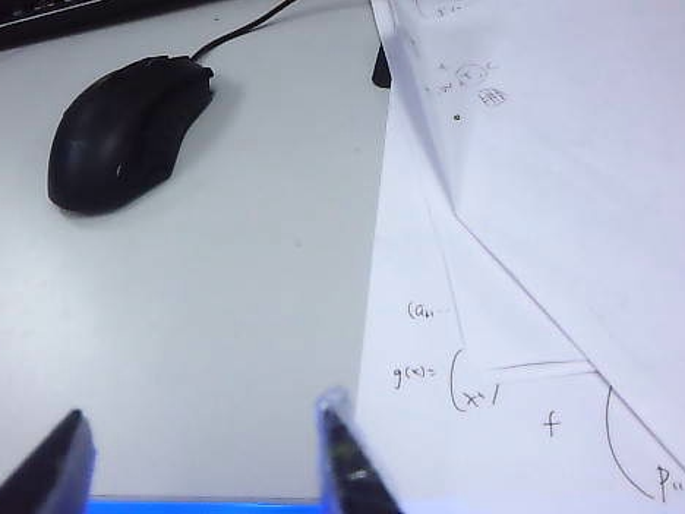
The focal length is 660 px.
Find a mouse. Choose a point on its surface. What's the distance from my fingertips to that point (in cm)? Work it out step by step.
Where the fingertips would meet: at (203, 419), depth: about 9.6 cm
Mouse: at (122, 129), depth: about 33.4 cm
Ahead = object depth - fingertip depth = 33.4 - 9.6 = 23.8 cm
Right of the fingertips: about -6.3 cm
Down from the fingertips: about -5.3 cm
Distance = sqrt(ahead^2 + right^2 + down^2) = sqrt(23.8^2 + (-6.3)^2 + (-5.3)^2) = 25.2 cm
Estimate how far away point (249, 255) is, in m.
0.289
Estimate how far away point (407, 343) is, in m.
0.239
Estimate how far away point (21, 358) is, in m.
0.273
